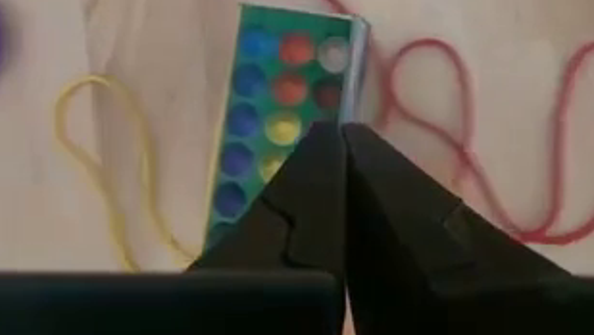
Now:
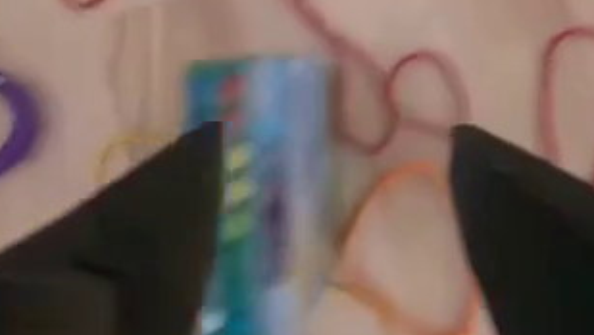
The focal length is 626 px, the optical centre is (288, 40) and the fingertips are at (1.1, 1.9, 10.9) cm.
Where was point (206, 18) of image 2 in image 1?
out of view
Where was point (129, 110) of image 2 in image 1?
[102, 49]
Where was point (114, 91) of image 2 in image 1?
[89, 26]
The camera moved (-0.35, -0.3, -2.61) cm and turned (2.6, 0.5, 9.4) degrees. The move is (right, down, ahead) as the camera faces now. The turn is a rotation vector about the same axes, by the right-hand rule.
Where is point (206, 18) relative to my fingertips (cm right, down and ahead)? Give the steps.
Same point in image 1: out of view, so can't triangulate
Depth by eye ≈ 26.0 cm
Right of the camera = (x - centre x) * depth / focal length = (206 - 288) * 26.0 / 626 = -3.4 cm
Down from the camera = (y - centre y) * depth / focal length = (18 - 40) * 26.0 / 626 = -0.9 cm
Offset = (right, down, depth) - fingertips = (-3.4, -0.9, 26.0) - (1.1, 1.9, 10.9) = (-4.5, -2.8, 15.1) cm
If I closed now, would that point be between the fingertips? no
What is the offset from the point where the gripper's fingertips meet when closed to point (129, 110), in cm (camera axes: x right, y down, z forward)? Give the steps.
Same point in image 1: (102, 49)
Lens distortion: small
Without the rotation = (102, 49) rotated by (-2.6, -0.5, -9.4) degrees = (102, 108)
Disparity in x = 102 - 129 = -27 px
Pixels from centre = 102 - 288 = -186 px
Depth = (focal length * move right - pixels from centre * move ahead) / disparity = (626 * (-0.35) - (-186) * (-2.61)) / (-27) = (-219.1 - 485.46) / (-27) = -704.56 / (-27) = 26.1 cm
Right of the camera = (x - centre x) * depth / focal length = (129 - 288) * 26.1 / 626 = -6.6 cm
Down from the camera = (y - centre y) * depth / focal length = (110 - 40) * 26.1 / 626 = 2.9 cm
Offset = (right, down, depth) - fingertips = (-6.6, 2.9, 26.1) - (1.1, 1.9, 10.9) = (-7.7, 1.0, 15.2) cm
If I closed now, would that point be between the fingertips? no
